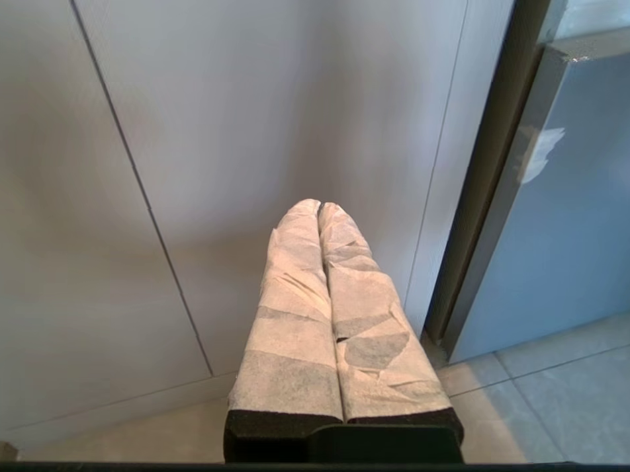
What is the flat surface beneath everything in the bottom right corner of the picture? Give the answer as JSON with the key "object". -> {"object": "tiled floor"}
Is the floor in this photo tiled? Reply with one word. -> Yes
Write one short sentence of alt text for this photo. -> A gripper with tape-wrapped fingers points toward a smooth, pale grey panelled surface above a tiled floor.
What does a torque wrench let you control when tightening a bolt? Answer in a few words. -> How much torque is applied
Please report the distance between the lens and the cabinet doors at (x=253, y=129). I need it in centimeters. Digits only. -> 56.0
